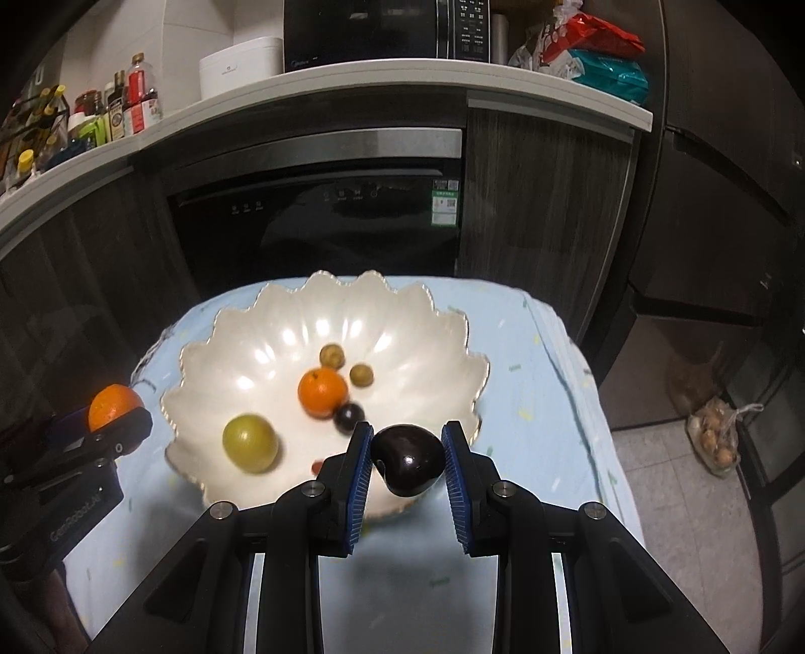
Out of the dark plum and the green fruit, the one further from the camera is the green fruit.
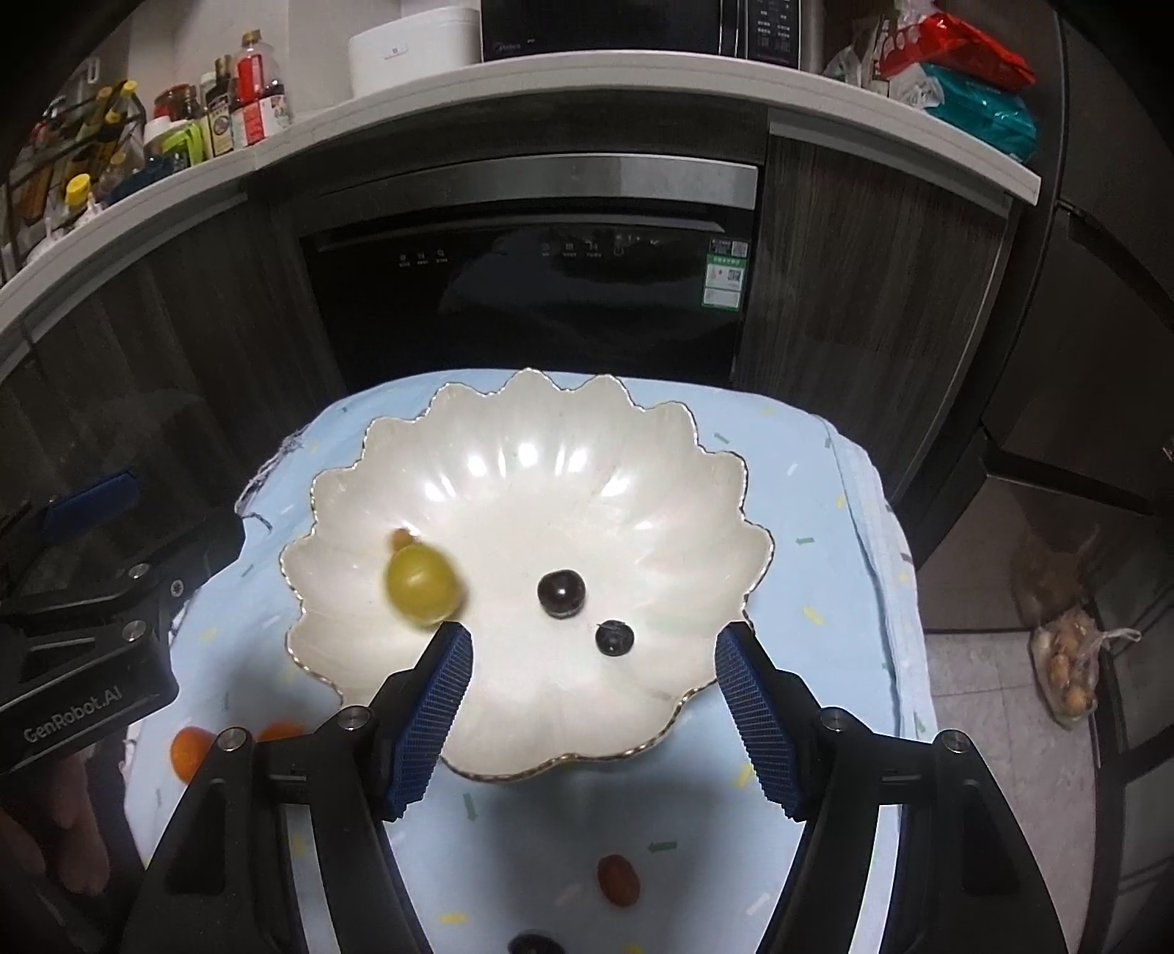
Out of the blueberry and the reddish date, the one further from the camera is the blueberry.
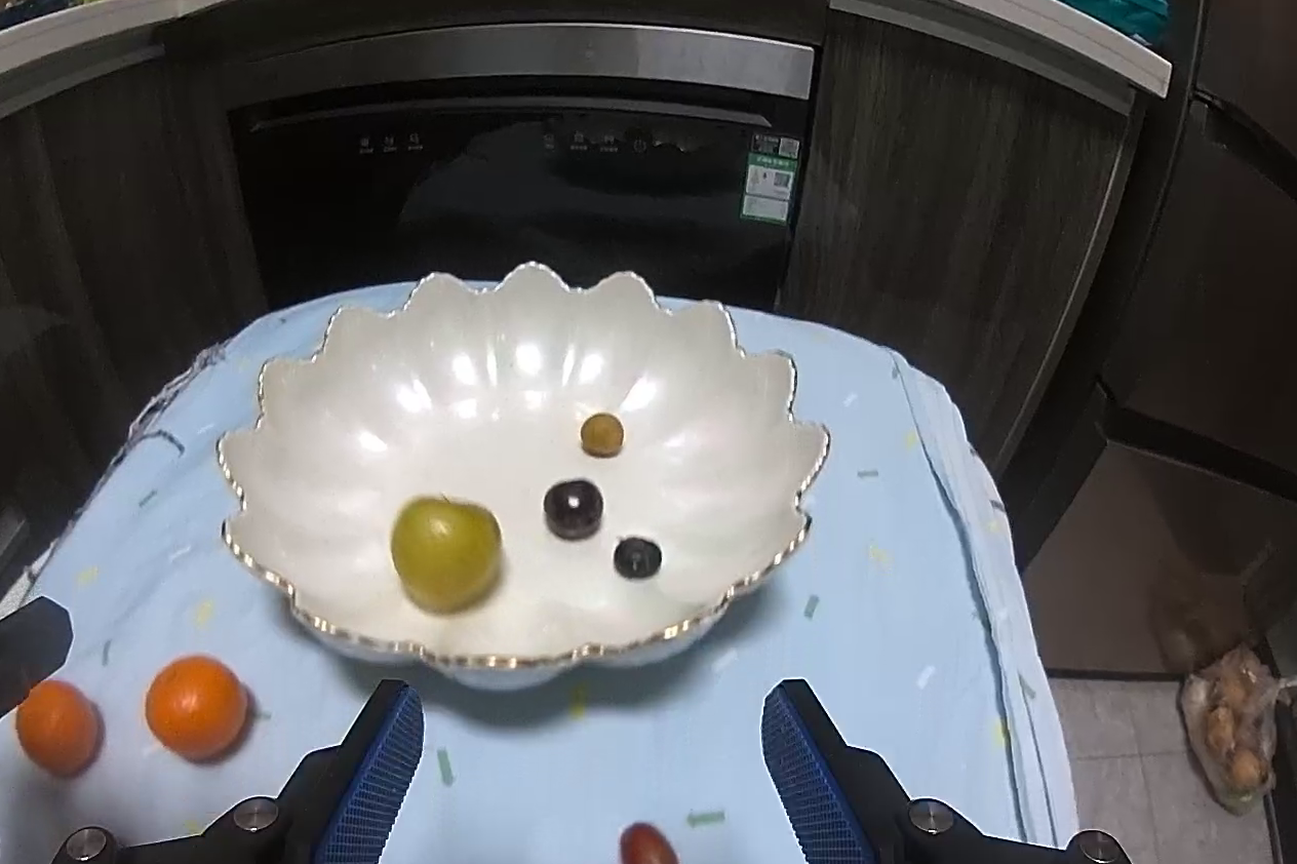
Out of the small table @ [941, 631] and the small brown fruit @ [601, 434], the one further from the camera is the small brown fruit.
